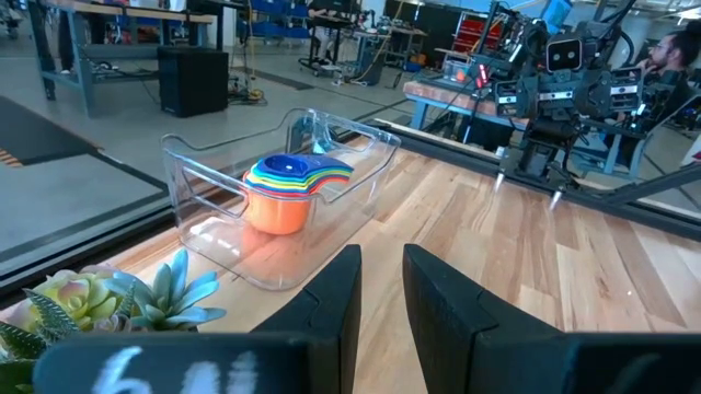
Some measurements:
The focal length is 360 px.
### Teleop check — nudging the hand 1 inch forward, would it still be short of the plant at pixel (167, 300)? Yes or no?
Yes

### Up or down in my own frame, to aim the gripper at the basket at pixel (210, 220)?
Down

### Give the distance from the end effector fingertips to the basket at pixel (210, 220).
12.2 inches

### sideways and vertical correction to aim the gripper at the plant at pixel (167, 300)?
4.3 inches left / 2.3 inches down

